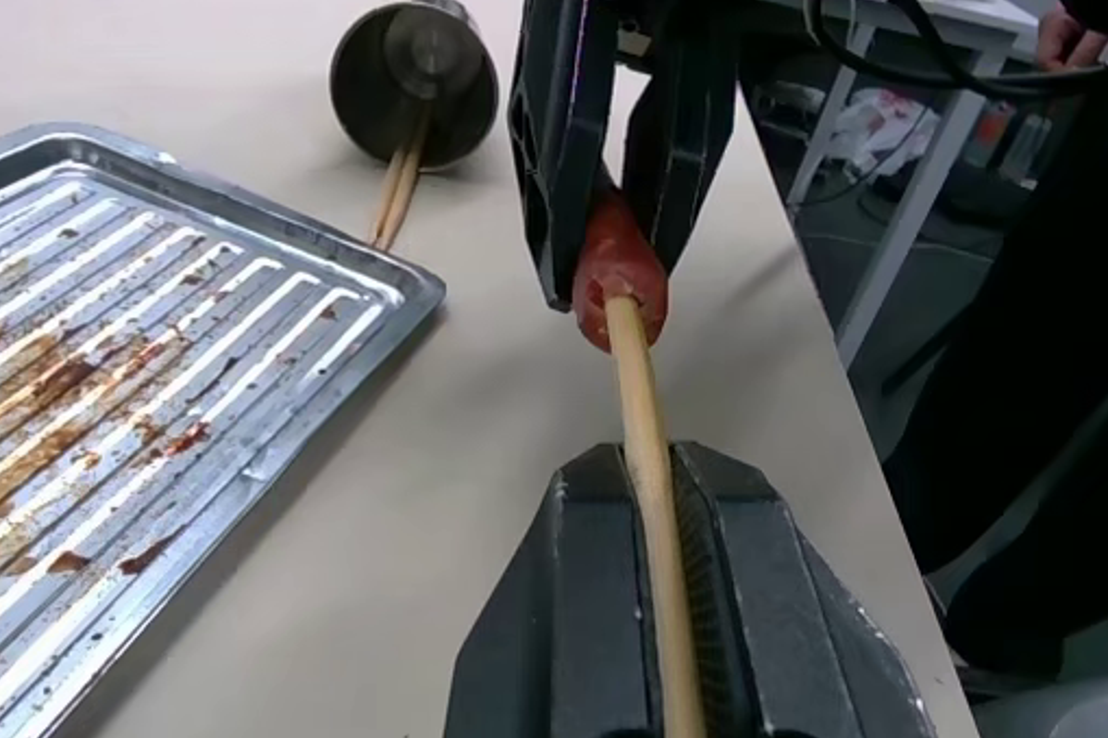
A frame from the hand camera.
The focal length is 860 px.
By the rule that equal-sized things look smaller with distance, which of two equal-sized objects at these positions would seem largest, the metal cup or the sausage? The sausage
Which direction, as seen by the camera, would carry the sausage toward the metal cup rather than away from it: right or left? Left
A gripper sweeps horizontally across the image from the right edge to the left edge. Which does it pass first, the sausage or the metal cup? The sausage
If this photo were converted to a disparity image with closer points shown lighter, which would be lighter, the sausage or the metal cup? The sausage
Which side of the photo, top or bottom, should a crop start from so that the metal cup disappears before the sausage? Top
